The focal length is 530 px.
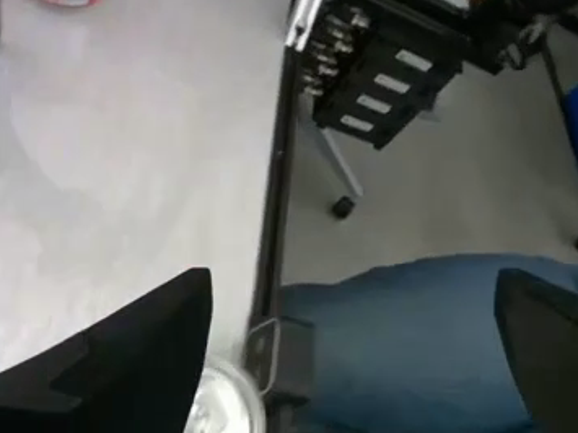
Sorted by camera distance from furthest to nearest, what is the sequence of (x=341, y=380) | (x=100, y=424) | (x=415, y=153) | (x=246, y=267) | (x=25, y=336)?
(x=415, y=153)
(x=341, y=380)
(x=246, y=267)
(x=25, y=336)
(x=100, y=424)

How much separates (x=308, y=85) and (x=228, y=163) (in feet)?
1.12

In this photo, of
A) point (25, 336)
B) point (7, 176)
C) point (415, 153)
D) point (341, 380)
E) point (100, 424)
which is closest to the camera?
point (100, 424)

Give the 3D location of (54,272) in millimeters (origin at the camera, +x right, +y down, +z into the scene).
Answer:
(-141, 34, 322)

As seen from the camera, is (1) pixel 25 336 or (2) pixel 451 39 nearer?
(1) pixel 25 336

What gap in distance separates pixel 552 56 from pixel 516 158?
0.88 meters

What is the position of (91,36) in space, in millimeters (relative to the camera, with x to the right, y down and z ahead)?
(-156, -143, 415)

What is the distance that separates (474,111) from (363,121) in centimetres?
164.7

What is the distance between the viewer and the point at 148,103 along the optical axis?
40.9 centimetres

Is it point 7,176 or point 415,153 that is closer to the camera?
point 7,176

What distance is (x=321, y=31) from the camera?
63.7 cm

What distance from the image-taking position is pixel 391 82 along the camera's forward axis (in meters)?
0.67

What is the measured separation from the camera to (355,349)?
53.2cm

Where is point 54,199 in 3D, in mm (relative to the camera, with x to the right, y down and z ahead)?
(-151, -11, 343)

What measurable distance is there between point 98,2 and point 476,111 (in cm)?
203.2

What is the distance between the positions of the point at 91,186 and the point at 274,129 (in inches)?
6.41

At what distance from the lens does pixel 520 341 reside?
94 millimetres

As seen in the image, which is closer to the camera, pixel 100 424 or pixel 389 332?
pixel 100 424

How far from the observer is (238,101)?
450 millimetres

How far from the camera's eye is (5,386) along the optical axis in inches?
2.46

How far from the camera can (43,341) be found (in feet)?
0.99

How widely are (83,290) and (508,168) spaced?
6.832 ft

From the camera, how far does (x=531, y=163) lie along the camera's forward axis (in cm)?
221.4
